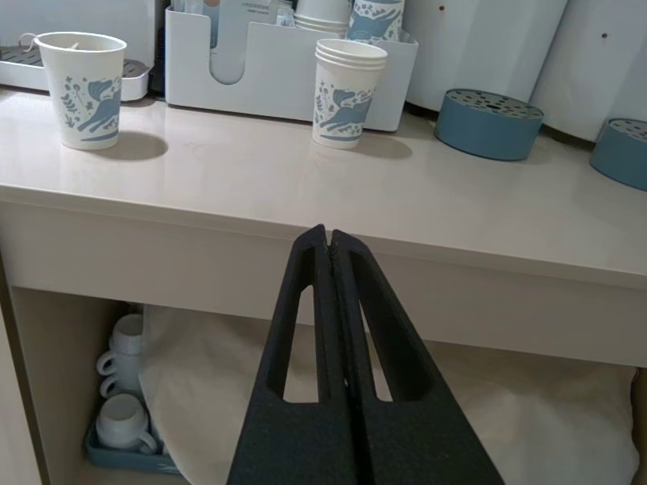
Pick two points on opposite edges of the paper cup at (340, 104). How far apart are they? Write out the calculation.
Physical span ~ 11.1 cm
Edges: (331, 147), (354, 42)
Span in pixels = sqrt((354 - 331)**2 + (147 - 42)**2) = 107 px
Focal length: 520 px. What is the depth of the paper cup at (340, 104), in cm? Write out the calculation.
Distance = focal length * physical span / span in pixels = 520 * 11.1 / 107 = 53.9 cm
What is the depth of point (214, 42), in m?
0.570
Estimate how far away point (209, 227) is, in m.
0.417
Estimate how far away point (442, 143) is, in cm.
63.3
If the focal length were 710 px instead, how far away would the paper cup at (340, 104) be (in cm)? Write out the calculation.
Distance = focal length * physical span / span in pixels = 710 * 11.1 / 107 = 73.7 cm
